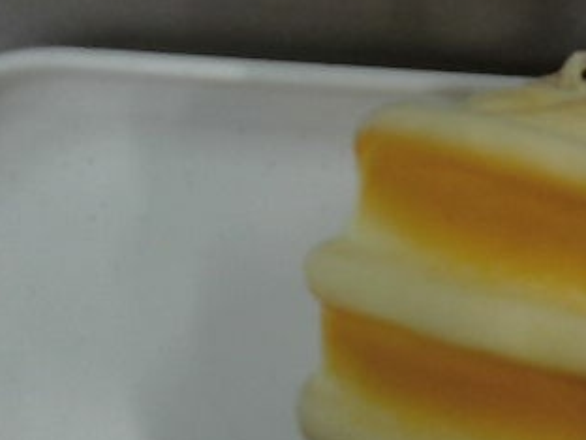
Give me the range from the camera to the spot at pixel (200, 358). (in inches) 6.4
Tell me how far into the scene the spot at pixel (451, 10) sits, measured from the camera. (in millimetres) 143
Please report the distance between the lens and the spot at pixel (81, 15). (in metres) 0.149
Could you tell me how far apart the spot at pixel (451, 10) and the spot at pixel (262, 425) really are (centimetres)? 8.2
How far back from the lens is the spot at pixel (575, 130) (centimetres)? 11.0
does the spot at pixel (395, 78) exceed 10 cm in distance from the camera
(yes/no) Yes.
